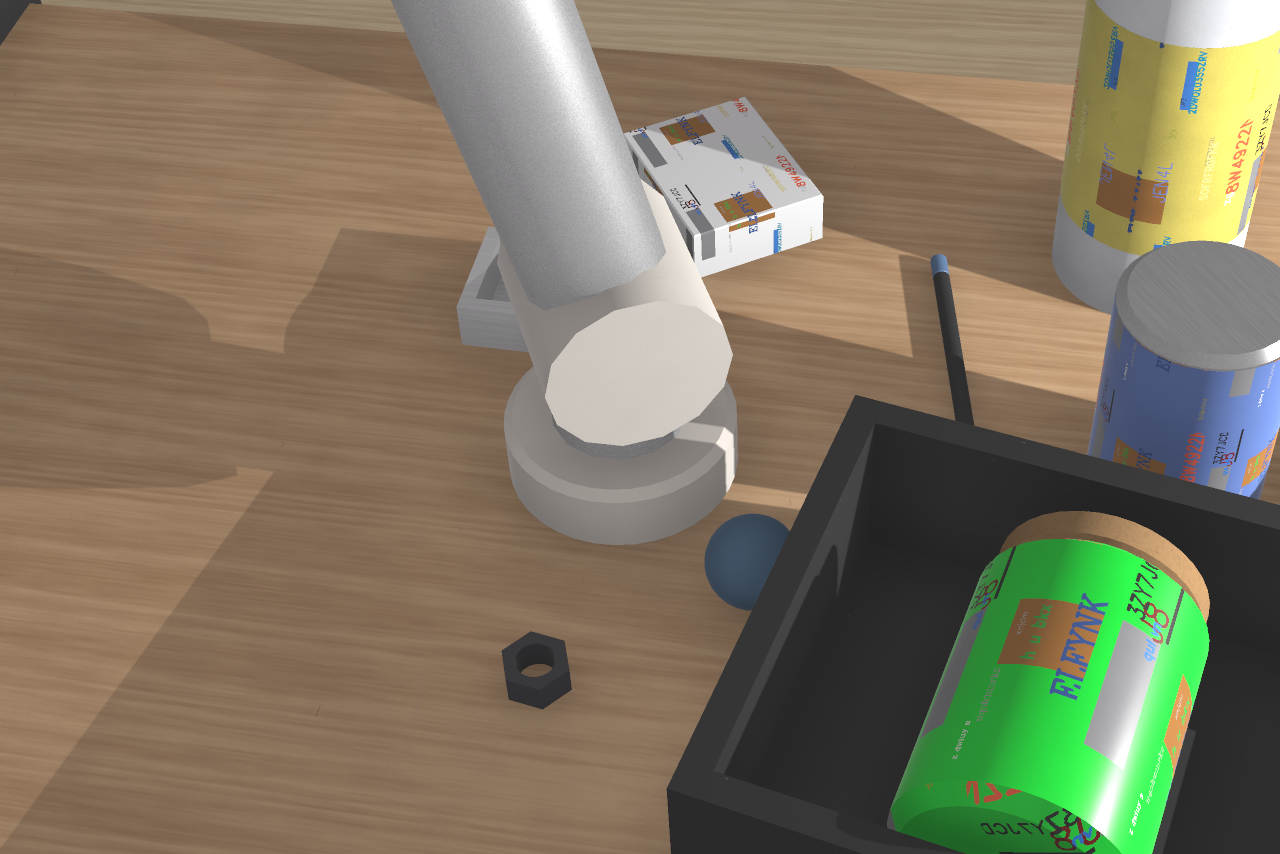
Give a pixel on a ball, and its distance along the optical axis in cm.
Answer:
[743,557], 79.1 cm

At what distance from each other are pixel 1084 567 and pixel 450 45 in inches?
11.41

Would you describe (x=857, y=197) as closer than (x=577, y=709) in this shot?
No

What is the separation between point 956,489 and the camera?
79.3 cm

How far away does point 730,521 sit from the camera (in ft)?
2.641

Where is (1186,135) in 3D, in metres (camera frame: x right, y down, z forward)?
(0.234, -0.125, 0.844)

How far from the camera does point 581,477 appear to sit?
0.826 meters

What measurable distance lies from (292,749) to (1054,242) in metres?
0.434

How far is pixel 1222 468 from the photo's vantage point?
0.794 meters

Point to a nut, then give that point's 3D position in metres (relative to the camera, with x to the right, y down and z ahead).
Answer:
[532, 655], at (-0.044, 0.093, 0.799)

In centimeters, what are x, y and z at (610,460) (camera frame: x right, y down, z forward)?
(-1.2, 1.4, 83.2)

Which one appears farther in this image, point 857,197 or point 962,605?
point 857,197

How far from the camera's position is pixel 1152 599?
704 millimetres

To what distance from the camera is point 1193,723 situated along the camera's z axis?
0.765 meters

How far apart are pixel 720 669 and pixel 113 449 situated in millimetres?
303

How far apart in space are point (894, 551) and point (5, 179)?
1.706ft

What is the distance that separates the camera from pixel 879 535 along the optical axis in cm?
83.2

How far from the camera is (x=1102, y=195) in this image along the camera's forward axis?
2.910ft

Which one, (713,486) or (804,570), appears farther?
(713,486)
